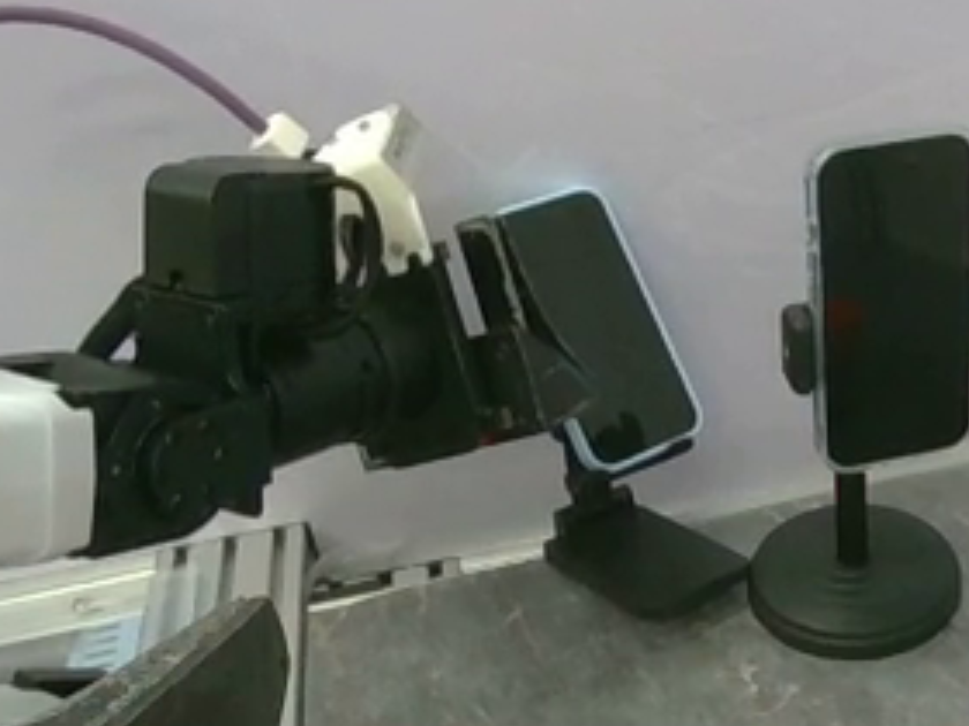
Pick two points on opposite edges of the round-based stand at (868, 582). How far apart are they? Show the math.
True span ≈ 10.8 cm
Opposite edges: (753, 589), (960, 577)
Span in pixels = √((960 - 753)² + (589 - 577)²) = 207 px
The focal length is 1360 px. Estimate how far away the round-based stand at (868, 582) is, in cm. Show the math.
Depth = focal length · true span / span in pixels = 1360 · 10.8 / 207 = 71.0 cm
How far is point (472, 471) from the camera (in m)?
0.834
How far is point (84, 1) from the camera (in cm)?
64.6
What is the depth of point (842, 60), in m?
0.734
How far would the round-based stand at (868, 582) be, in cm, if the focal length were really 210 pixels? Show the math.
Depth = focal length · true span / span in pixels = 210 · 10.8 / 207 = 11.0 cm
